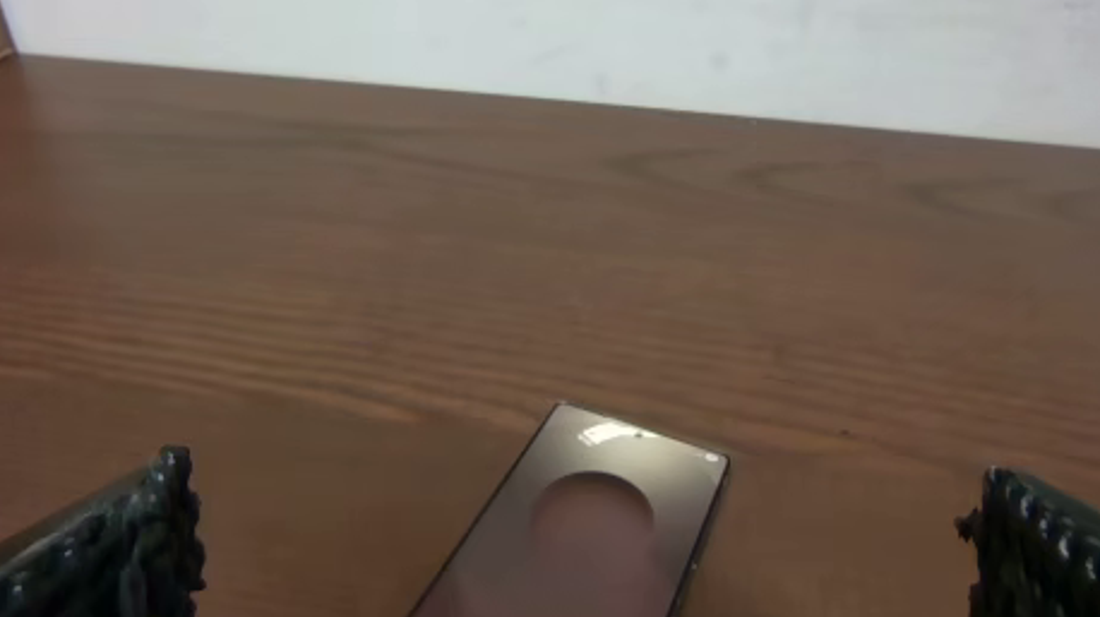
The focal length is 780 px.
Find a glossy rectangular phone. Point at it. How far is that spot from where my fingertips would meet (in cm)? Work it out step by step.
Where the fingertips would meet: at (600, 513), depth ≈ 9.5 cm
Glossy rectangular phone: at (558, 586), depth ≈ 25.7 cm
Ahead = object depth - fingertip depth = 25.7 - 9.5 = 16.2 cm
Right of the fingertips ≈ -1.6 cm
Down from the fingertips ≈ 8.2 cm
Total distance = √(ahead² + right² + down²) = √(16.2² + (-1.6)² + 8.2²) = 18.2 cm
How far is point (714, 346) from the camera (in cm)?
37.7
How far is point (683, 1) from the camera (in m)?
0.57
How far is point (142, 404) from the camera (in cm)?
32.6
